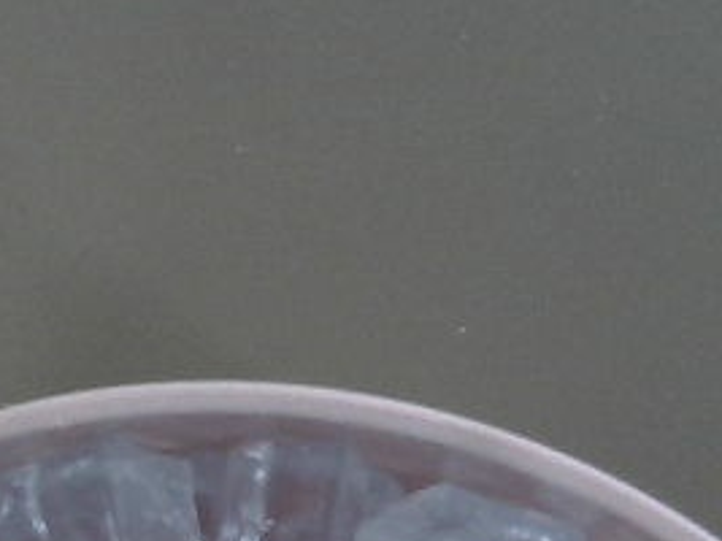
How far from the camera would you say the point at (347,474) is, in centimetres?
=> 17.6 centimetres
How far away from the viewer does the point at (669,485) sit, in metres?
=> 0.245 metres
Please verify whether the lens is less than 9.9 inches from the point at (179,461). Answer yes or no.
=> Yes
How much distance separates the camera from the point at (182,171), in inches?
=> 9.5 inches
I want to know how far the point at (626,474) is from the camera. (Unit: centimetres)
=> 24.4 centimetres
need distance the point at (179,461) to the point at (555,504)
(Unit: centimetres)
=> 5.1 centimetres
